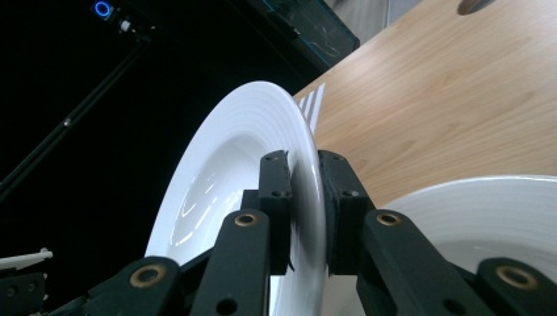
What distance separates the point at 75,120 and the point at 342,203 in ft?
4.216

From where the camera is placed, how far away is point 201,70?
4.582 ft

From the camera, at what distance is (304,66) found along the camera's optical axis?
1.475 m

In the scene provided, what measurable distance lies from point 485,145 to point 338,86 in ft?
0.860

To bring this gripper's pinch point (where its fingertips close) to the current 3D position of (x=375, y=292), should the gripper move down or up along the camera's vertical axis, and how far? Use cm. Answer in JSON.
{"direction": "down", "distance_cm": 2.6}

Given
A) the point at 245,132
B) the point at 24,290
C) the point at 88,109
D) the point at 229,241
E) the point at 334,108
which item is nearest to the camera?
the point at 229,241

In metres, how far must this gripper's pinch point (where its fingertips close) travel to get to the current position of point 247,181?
0.087

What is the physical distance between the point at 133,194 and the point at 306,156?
1.295m

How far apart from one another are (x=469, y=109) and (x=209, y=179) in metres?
0.212

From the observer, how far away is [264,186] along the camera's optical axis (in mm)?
82

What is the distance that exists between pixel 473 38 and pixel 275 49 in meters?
1.239

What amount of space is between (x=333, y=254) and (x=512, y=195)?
0.093 m

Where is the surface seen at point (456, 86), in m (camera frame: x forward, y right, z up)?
(0.249, 0.157, 0.063)

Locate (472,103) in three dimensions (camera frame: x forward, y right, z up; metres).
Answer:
(0.226, 0.155, 0.043)

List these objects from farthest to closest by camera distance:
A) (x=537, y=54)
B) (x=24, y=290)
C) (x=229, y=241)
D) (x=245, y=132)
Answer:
(x=24, y=290) → (x=537, y=54) → (x=245, y=132) → (x=229, y=241)

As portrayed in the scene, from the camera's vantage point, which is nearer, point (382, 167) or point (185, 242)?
point (185, 242)

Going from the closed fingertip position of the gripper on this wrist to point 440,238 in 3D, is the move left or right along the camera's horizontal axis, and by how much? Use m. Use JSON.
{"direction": "right", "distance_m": 0.071}

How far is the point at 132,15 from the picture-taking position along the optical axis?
4.158ft

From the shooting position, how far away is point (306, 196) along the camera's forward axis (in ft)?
0.292

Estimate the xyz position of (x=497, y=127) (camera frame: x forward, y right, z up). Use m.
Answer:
(0.198, 0.154, 0.021)

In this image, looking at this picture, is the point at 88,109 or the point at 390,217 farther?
the point at 88,109

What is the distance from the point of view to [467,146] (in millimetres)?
208

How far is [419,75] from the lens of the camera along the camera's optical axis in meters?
0.297

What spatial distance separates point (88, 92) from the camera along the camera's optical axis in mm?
1158

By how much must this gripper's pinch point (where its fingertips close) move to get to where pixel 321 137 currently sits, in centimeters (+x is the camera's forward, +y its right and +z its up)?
(27.2, 4.9, 3.3)

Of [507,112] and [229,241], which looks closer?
[229,241]

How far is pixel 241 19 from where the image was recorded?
1.336 metres
